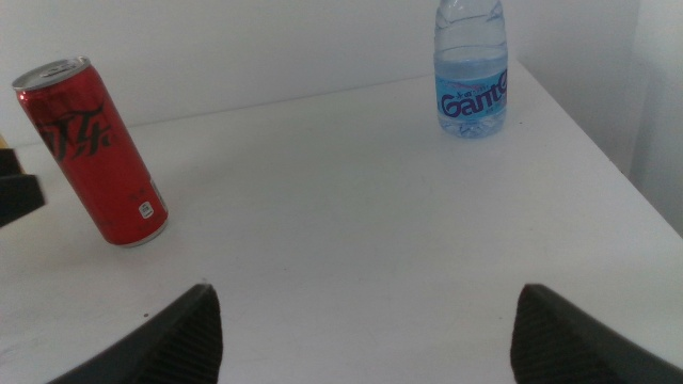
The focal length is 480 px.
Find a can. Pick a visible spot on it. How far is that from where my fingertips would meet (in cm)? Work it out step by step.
Where the fingertips would meet: at (368, 319), depth: about 11.9 cm
Can: at (95, 155), depth: about 36.6 cm
Ahead = object depth - fingertip depth = 36.6 - 11.9 = 24.7 cm
Right of the fingertips: about -19.2 cm
Down from the fingertips: about -5.8 cm
Total distance = sqrt(ahead^2 + right^2 + down^2) = sqrt(24.7^2 + (-19.2)^2 + (-5.8)^2) = 31.8 cm
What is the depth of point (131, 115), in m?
0.646
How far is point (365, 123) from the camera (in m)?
0.532
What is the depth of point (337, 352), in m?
0.286
